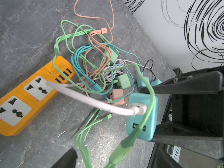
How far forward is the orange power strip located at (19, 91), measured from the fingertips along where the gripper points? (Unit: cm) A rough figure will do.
10

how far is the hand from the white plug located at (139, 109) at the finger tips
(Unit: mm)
43

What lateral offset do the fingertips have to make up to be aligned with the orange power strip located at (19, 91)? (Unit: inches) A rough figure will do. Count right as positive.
-6

